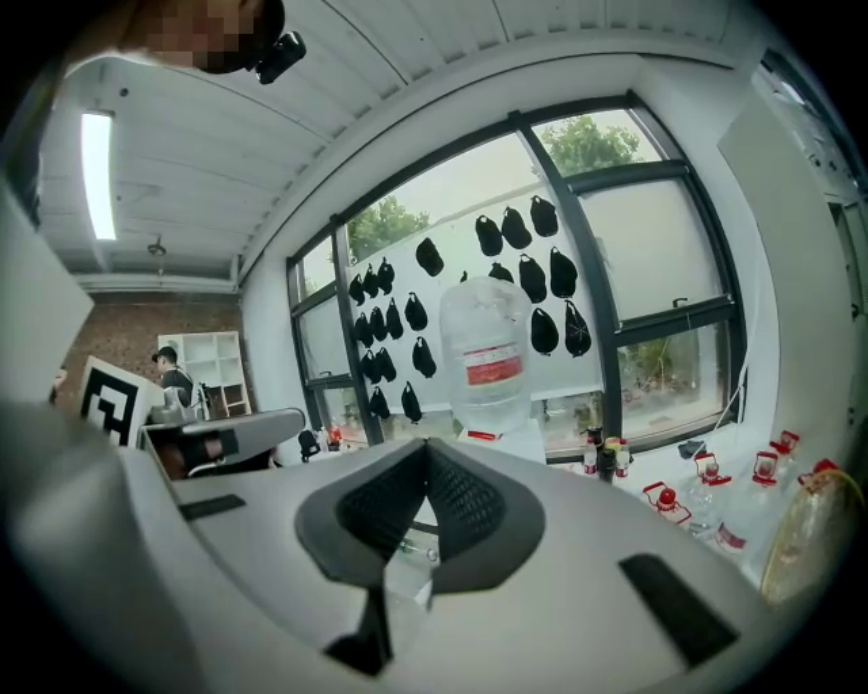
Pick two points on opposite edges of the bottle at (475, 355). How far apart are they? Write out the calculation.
Real size ≈ 25.9 cm
Edge pixels: (444, 355), (526, 355)
Apparent size = 526 − 444 = 82 px
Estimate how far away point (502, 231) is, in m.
1.065
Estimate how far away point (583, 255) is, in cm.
83.6
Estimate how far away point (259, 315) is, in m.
1.984
